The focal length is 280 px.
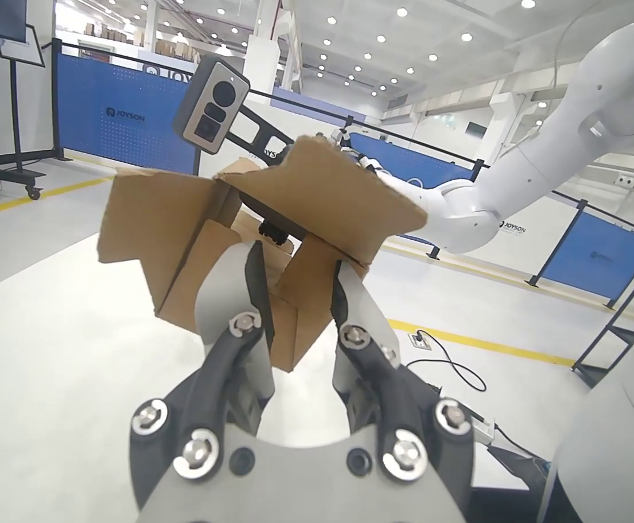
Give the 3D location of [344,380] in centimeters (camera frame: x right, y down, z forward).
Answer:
(0.9, 3.7, 8.5)

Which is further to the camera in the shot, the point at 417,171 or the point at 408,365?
the point at 417,171

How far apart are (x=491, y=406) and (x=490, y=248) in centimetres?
263.9

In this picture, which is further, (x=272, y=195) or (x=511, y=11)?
(x=511, y=11)

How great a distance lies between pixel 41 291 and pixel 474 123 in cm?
678.8

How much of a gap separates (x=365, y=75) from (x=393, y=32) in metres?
1.263

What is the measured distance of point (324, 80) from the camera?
6216mm

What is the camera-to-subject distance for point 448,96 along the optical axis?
5.731 meters

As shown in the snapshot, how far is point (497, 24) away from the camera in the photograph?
4198 mm

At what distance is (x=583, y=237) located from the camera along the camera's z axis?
10.370ft

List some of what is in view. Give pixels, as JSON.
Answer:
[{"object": "carton", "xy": [328, 190]}]

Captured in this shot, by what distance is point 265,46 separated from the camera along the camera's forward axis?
159.36 inches

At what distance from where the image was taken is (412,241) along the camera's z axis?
355.1cm

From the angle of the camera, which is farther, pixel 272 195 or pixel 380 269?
pixel 380 269

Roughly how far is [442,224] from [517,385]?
5.500 feet

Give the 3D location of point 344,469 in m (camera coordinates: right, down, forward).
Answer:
(0.006, 0.043, 0.054)

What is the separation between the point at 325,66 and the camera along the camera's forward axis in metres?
6.089

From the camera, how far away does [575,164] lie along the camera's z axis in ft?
1.239
